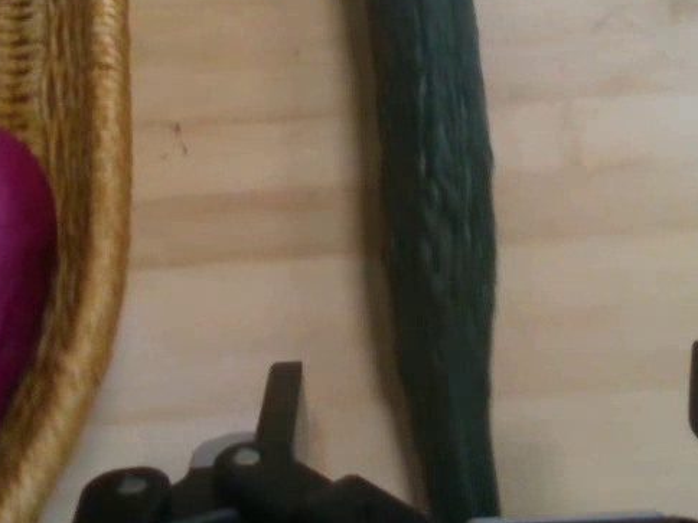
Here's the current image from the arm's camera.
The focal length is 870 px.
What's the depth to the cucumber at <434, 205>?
24.9 centimetres

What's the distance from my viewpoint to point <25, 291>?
25.3 centimetres

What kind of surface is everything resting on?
It's a pale wooden surface with visible grain.

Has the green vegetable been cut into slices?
No

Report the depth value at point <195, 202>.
27.2 centimetres

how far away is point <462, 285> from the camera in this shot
24.6 centimetres

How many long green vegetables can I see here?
One

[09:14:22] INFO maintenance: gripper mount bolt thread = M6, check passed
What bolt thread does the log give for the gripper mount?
M6

